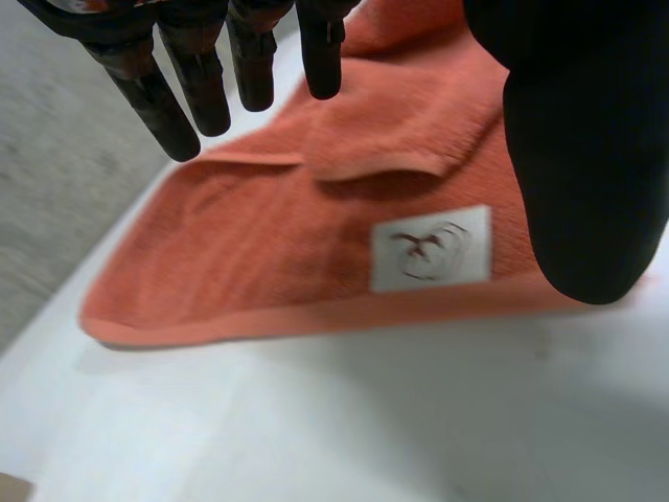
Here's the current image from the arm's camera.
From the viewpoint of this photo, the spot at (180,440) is 204 millimeters away.
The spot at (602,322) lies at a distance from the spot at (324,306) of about 122 millimeters.
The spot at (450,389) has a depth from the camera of 155 millimeters.
